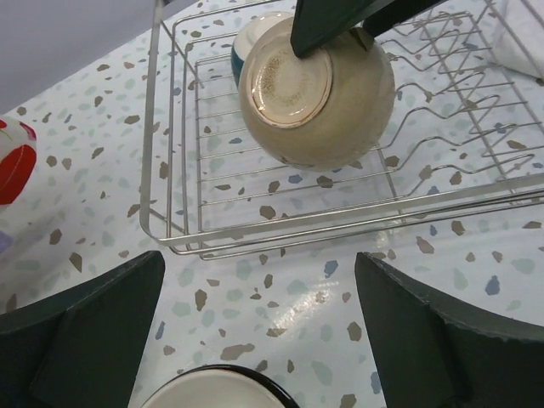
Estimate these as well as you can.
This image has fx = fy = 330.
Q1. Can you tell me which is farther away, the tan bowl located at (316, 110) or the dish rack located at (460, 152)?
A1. the dish rack

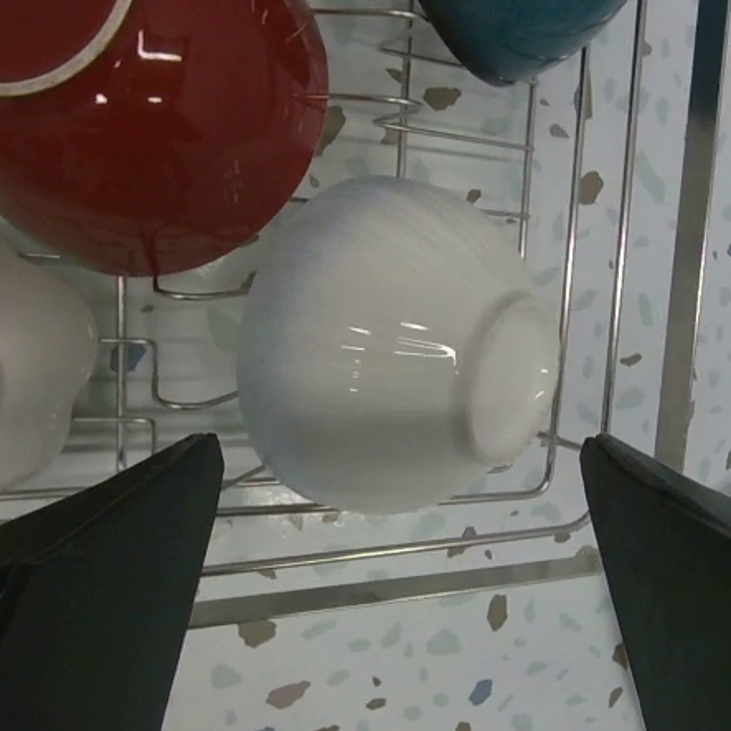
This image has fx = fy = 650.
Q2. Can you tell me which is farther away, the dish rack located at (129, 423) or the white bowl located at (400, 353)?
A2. the dish rack

